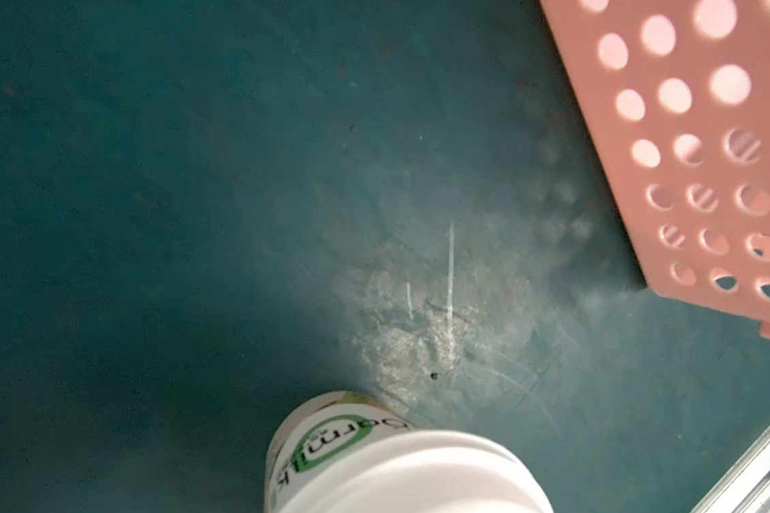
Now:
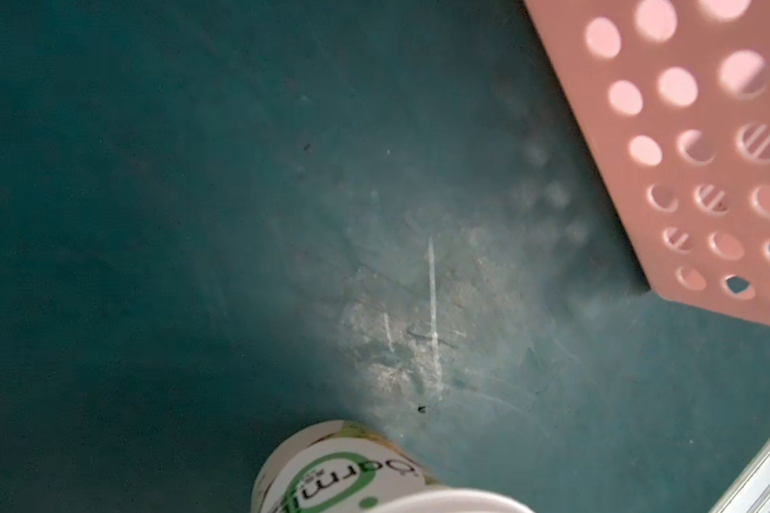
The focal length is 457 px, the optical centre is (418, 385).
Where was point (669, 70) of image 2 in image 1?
[668, 81]
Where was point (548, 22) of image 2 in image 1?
[566, 35]
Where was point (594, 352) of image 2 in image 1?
[593, 341]
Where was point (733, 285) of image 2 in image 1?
[722, 282]
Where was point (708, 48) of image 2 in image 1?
[701, 62]
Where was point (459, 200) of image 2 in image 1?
[480, 187]
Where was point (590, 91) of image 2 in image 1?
[600, 98]
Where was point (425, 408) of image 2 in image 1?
[437, 375]
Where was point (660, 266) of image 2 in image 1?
[656, 262]
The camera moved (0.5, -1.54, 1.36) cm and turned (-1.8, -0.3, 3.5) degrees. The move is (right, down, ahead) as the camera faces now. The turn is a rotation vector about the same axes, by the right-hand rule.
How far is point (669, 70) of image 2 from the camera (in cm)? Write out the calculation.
Match in image 1: (668, 81)
Lens distortion: small, but non-square pixels can throw off triangulation
Depth ≈ 10.0 cm
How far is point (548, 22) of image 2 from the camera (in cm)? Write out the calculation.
Match in image 1: (566, 35)
Lens distortion: small, but non-square pixels can throw off triangulation
Depth ≈ 11.4 cm
